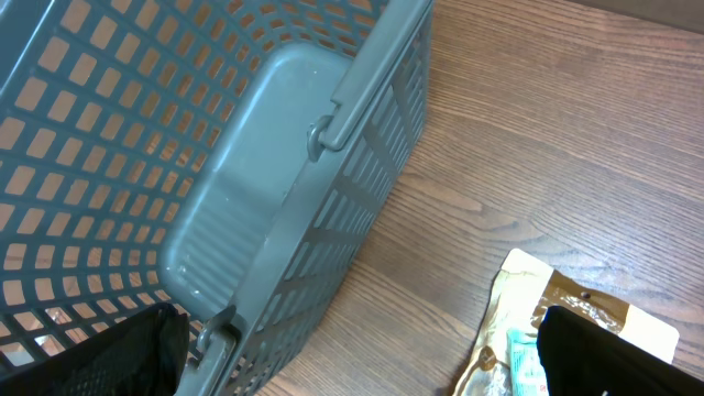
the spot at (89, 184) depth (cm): 34.2
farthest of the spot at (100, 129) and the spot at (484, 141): spot at (484, 141)
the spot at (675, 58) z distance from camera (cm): 36.2
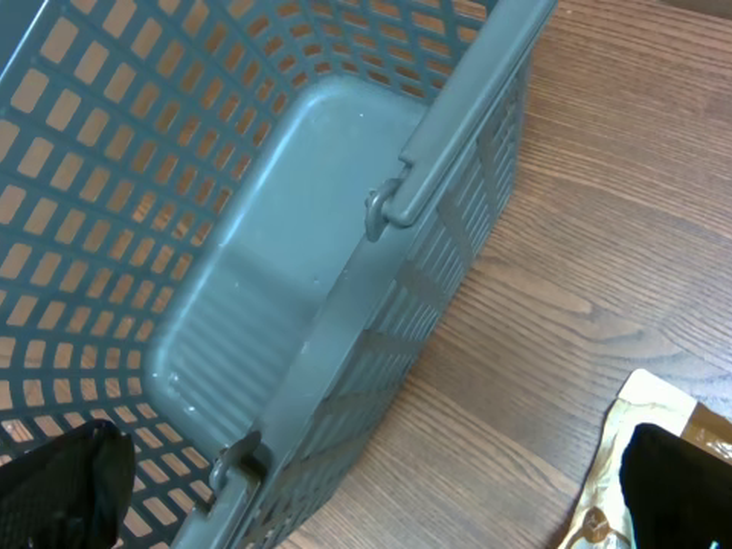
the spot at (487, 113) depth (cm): 15.2
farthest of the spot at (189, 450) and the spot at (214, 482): spot at (189, 450)
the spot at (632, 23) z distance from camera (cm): 42.2
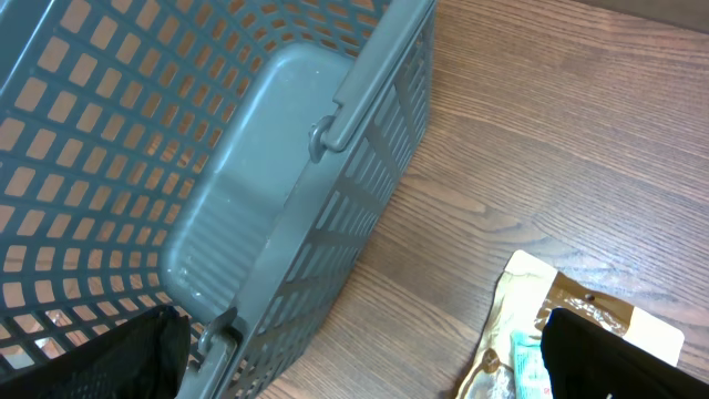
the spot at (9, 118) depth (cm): 26.6
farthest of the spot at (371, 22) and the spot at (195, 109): spot at (195, 109)
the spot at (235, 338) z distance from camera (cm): 15.3
